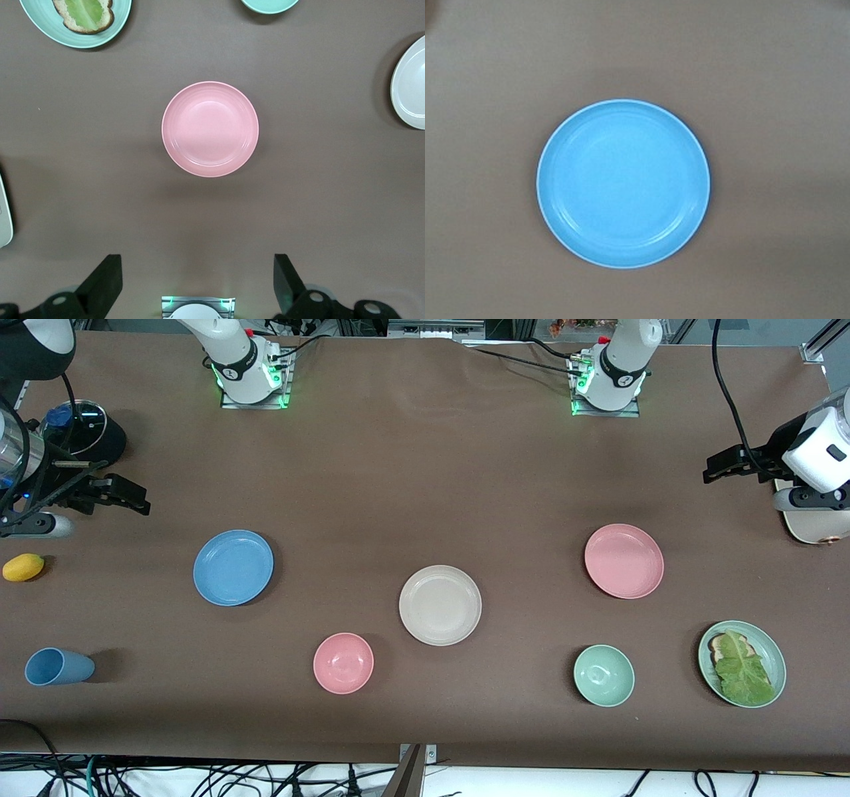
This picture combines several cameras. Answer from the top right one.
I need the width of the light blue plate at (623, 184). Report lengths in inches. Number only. 7.9
